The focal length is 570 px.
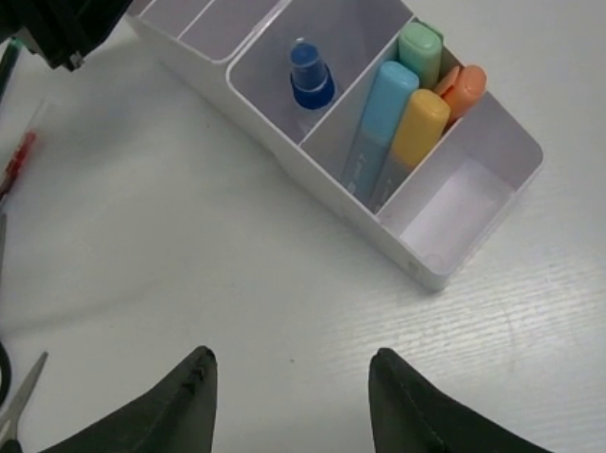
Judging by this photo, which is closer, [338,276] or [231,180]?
[338,276]

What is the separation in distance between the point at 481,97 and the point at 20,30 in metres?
0.252

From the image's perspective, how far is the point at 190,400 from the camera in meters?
0.104

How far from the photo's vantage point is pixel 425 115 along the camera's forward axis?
29.3 centimetres

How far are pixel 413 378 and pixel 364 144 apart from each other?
0.239 m

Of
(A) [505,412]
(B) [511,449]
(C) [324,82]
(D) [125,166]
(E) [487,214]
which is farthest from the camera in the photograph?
(D) [125,166]

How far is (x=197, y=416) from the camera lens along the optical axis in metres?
0.111

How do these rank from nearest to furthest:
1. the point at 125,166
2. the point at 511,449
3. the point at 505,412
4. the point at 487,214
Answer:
1. the point at 511,449
2. the point at 505,412
3. the point at 487,214
4. the point at 125,166

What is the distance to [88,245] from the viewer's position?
0.429 m

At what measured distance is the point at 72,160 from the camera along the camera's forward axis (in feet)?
1.476

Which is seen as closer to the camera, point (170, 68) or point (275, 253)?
point (275, 253)

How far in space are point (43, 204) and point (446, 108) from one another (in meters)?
0.318

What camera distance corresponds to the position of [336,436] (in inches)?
14.21

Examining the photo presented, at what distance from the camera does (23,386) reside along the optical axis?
40.7 cm

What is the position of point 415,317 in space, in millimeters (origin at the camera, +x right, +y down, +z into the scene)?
(74, 60, 372)

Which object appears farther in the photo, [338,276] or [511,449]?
[338,276]

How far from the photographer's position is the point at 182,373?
120 mm

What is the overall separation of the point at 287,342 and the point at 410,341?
0.083 meters

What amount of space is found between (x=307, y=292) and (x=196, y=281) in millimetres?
81

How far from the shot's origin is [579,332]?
352 millimetres

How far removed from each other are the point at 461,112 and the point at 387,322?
14.6 cm

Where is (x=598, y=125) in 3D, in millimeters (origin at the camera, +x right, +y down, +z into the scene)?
(198, -67, 385)

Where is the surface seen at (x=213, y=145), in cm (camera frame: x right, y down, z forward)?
(-6.7, -6.0, 43.1)
